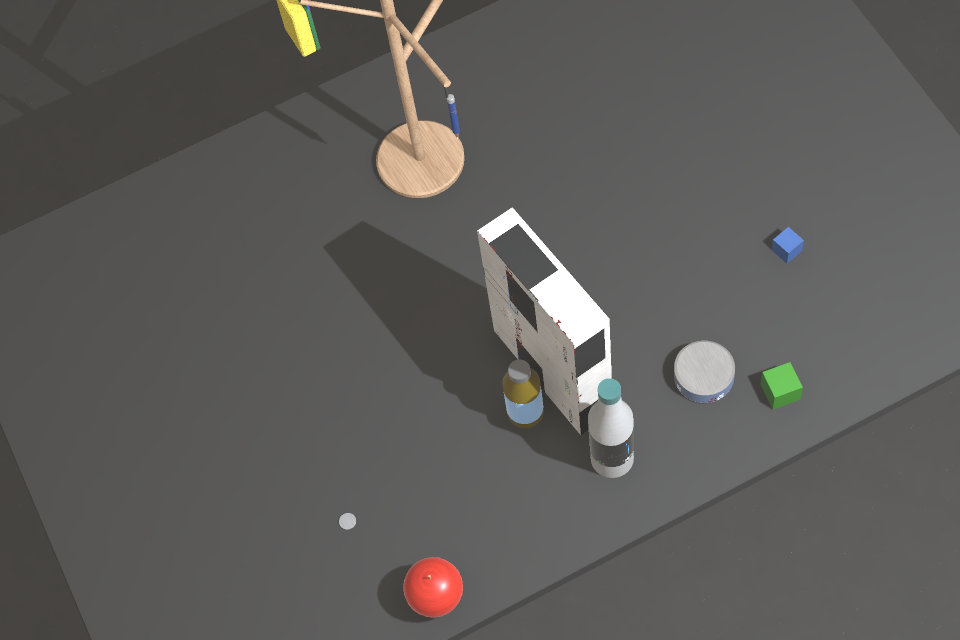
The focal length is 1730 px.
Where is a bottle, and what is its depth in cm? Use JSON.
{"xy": [611, 431], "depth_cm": 227.3}
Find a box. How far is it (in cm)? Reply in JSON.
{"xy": [545, 316], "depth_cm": 221.8}
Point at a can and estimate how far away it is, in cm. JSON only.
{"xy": [704, 371], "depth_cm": 242.9}
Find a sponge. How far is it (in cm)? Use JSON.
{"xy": [299, 25], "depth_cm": 233.7}
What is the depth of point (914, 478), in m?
3.116
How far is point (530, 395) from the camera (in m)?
2.363
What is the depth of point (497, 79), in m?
2.725
